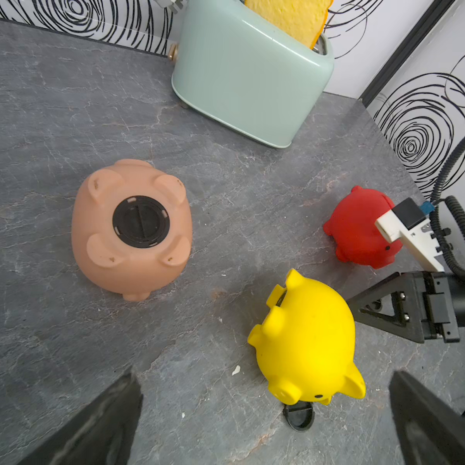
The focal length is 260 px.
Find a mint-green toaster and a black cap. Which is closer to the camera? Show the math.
Mint-green toaster: at (249, 76), depth ≈ 38.1 cm
Black cap: at (140, 220), depth ≈ 22.1 cm
Depths: 22.1 < 38.1
Closer: black cap
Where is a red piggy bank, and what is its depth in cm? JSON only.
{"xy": [363, 247], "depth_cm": 38.7}
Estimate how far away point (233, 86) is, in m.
0.39
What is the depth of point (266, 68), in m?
0.37
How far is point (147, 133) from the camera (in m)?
0.39
